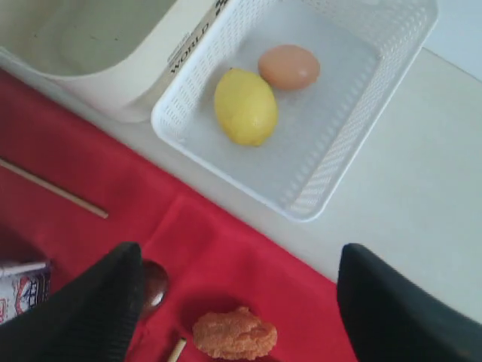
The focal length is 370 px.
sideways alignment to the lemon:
Right 0.006 m.
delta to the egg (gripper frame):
Right 0.046 m, up 0.040 m, forward 0.244 m.
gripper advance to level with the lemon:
0.211 m.
